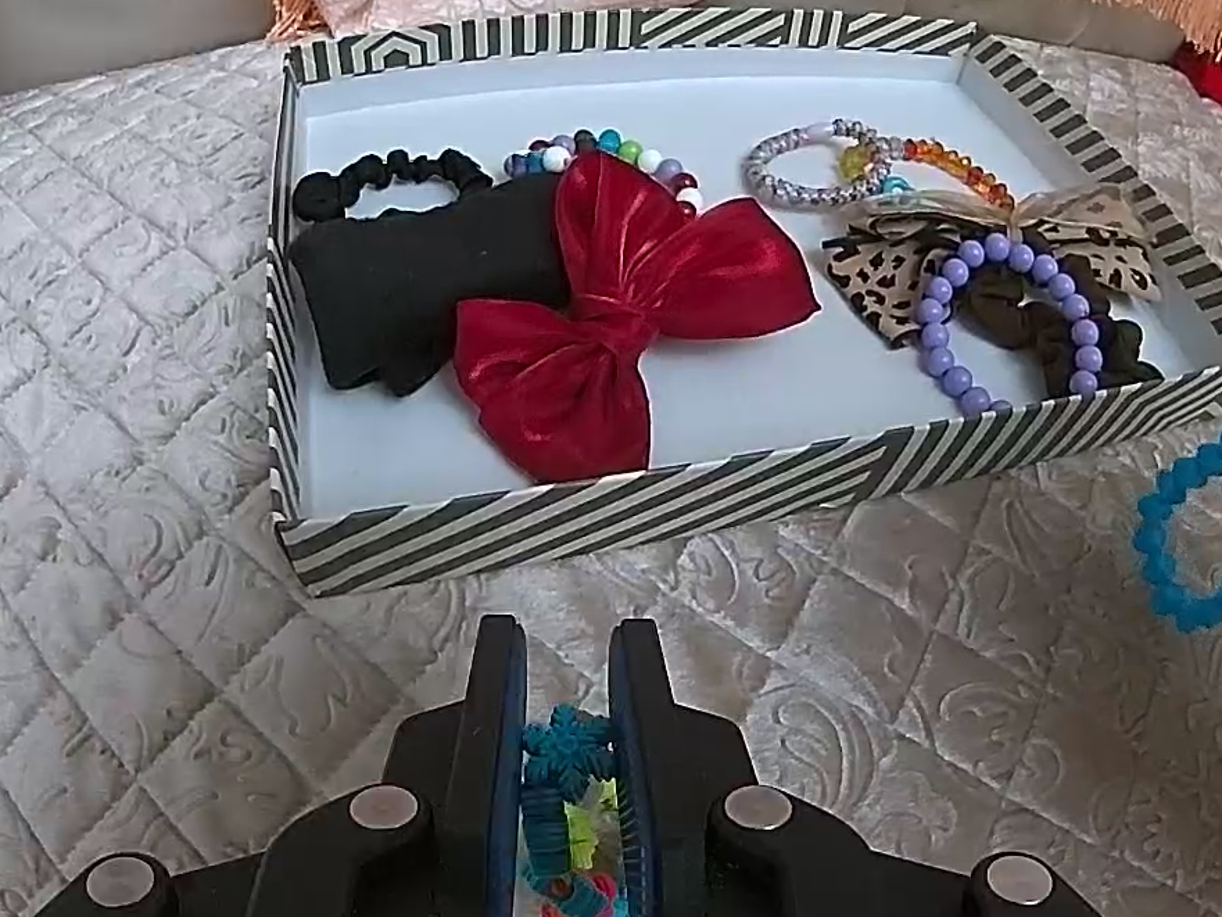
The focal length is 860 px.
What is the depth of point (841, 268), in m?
0.28
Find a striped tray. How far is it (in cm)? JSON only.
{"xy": [344, 547], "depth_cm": 18.6}
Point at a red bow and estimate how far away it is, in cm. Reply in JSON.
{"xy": [552, 384], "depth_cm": 22.5}
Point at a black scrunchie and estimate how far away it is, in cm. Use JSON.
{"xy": [382, 285], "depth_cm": 22.2}
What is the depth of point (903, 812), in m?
0.17
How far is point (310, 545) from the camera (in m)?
0.18
